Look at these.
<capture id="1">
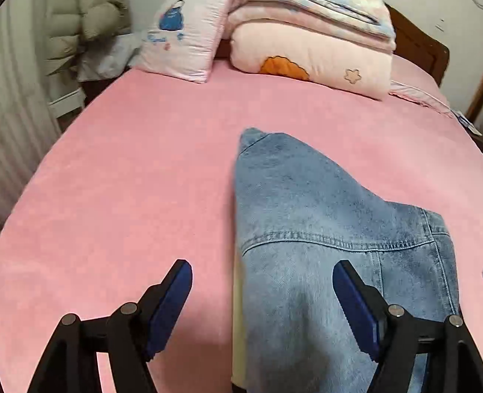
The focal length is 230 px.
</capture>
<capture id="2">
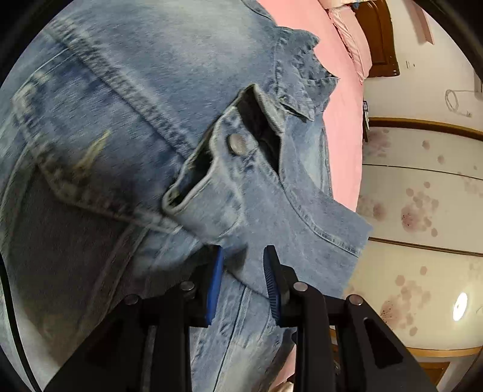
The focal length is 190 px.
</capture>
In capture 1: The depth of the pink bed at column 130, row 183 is 0.37 metres.
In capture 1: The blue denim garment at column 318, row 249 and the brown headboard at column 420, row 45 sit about 1.67 metres from each other.
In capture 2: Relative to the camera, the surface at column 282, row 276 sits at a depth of 0.08 metres.
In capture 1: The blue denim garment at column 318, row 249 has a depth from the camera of 0.19 metres.
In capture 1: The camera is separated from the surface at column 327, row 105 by 0.64 metres.
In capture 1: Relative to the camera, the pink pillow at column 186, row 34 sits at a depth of 0.59 metres.
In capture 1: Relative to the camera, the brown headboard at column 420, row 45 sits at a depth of 0.90 metres.
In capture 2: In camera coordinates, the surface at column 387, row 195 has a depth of 1.21 metres.
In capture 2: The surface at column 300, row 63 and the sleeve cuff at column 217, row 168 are 0.25 metres apart.
